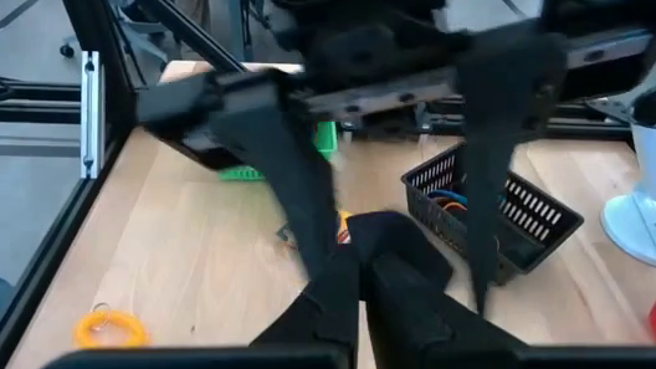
Input: What's farther from the viewpoint: the spot at pixel (x=34, y=98) or the spot at pixel (x=226, y=194)?
Output: spot at pixel (x=34, y=98)
Input: What distance is the spot at pixel (x=637, y=169) from the camera at (centimetres)? Digits only.
Output: 55.0
Input: How far does the camera sit from the spot at pixel (x=481, y=4) (centimetres)? Digits only.
Output: 297.5
Input: Tell me the distance between the spot at pixel (x=400, y=324) and the spot at pixel (x=435, y=307). Use centimetres. Digits only.
Output: 0.7
Input: What's the distance from my viewpoint to the spot at pixel (x=367, y=169) (centimetres)? Digits only.
Output: 52.1
Input: Estimate the true distance between the spot at pixel (x=226, y=194) and the spot at pixel (x=367, y=169). Use centimetres. Digits only.
Output: 17.8
